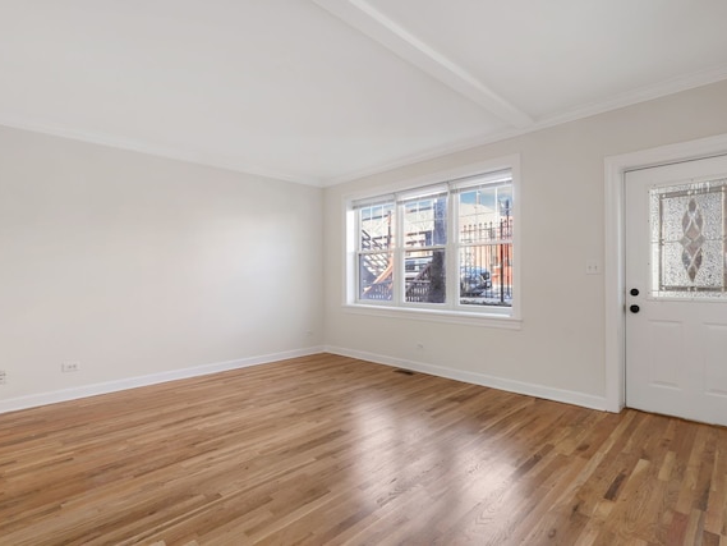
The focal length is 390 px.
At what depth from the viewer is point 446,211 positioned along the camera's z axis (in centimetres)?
471

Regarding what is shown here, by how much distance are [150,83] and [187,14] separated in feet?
3.33

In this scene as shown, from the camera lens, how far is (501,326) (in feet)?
13.2

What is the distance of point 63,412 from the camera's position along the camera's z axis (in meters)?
3.58

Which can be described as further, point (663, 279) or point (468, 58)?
point (663, 279)

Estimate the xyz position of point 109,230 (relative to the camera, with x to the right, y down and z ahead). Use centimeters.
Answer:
(-267, -45, 417)

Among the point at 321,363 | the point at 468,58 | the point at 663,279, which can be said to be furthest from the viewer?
the point at 321,363

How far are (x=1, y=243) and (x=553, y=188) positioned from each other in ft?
16.8

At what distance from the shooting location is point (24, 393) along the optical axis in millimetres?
3715

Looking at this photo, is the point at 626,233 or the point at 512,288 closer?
the point at 626,233

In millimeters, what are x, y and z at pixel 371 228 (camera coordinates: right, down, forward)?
(120, -662, 5753)

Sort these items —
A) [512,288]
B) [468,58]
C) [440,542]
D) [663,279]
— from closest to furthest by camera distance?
[440,542]
[468,58]
[663,279]
[512,288]

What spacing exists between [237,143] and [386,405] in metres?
3.25

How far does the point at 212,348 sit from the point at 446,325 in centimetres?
291

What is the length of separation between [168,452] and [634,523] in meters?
2.82

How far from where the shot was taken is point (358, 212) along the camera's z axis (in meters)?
5.91

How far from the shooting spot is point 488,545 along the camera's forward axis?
173 centimetres

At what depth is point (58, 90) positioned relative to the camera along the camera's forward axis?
10.3 ft

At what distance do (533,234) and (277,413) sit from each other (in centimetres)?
295

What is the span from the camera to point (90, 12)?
2214 millimetres

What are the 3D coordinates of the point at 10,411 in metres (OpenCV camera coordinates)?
(-3.20, 1.25, 3.62)

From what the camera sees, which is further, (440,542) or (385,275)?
(385,275)

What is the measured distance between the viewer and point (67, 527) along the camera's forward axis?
1.94 m
